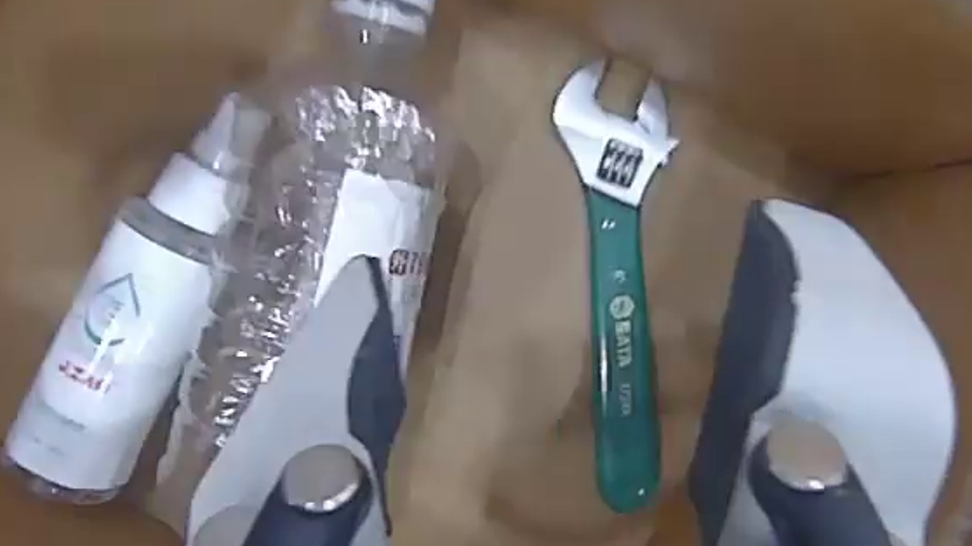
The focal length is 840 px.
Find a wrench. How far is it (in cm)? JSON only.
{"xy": [616, 296], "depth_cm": 28.3}
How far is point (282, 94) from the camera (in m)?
0.262
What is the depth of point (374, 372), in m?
0.111
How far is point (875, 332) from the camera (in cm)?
9.7
